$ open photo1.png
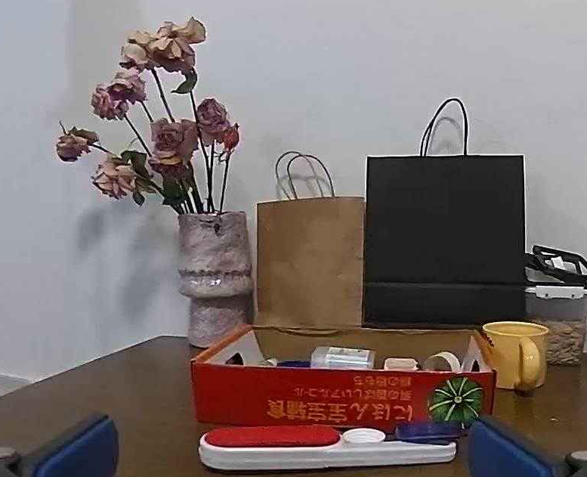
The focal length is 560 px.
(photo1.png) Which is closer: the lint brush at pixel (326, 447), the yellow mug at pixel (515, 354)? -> The lint brush
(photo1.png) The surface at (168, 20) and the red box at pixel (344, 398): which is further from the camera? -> The surface at (168, 20)
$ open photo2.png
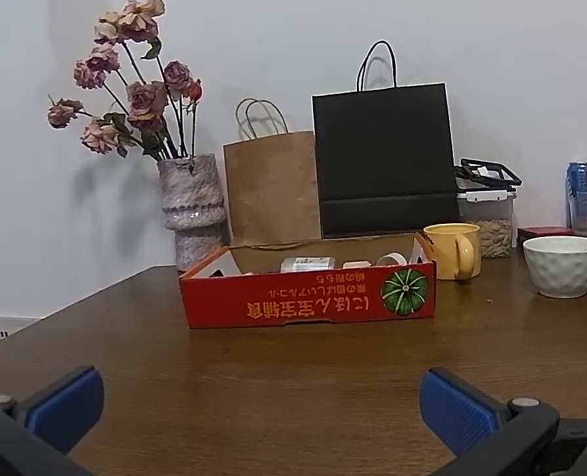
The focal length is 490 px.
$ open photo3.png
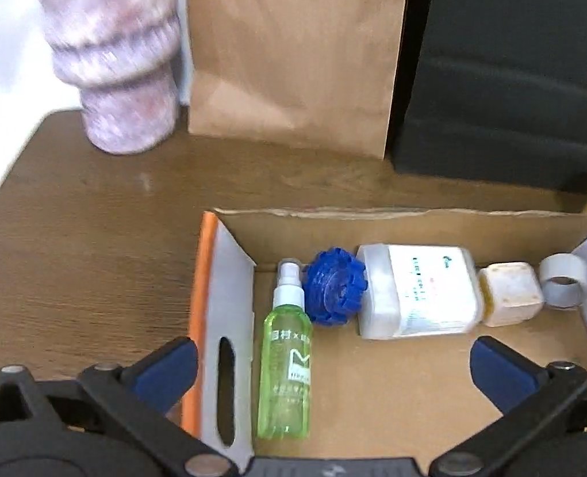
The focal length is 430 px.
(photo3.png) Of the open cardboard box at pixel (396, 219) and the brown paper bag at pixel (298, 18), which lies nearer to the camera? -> The open cardboard box
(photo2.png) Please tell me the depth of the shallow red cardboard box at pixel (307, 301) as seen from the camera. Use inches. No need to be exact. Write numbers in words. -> Twenty-four inches
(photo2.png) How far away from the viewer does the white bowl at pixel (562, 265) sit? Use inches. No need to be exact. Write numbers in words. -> Twenty-two inches
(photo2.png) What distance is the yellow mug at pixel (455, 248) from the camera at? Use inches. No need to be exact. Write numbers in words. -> Twenty-nine inches
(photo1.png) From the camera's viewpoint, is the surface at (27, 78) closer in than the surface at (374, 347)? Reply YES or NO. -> NO
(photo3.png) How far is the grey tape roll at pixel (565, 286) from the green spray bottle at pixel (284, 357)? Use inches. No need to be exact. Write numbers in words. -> Nine inches
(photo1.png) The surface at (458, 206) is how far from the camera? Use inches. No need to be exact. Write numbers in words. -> Thirty-three inches
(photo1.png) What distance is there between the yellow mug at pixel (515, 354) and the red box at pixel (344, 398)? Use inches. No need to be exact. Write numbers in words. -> Eleven inches
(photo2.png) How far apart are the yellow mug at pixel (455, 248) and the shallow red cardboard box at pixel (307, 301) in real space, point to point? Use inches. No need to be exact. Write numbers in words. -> Eleven inches
